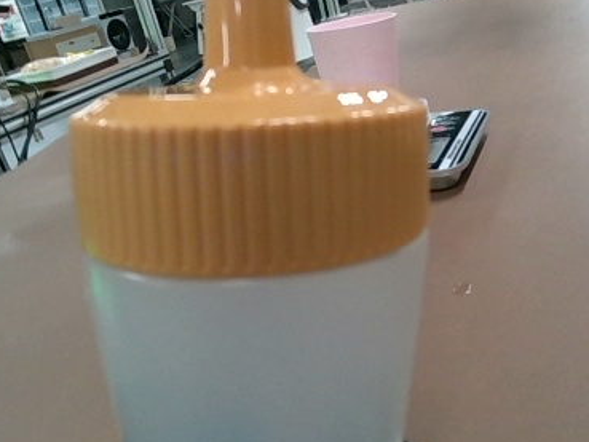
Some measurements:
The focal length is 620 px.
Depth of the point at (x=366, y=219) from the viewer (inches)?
3.5 inches.
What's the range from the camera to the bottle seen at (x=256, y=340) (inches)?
3.5 inches.
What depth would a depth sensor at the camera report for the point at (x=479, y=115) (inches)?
20.6 inches.
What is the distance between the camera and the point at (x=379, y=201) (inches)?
3.5 inches.
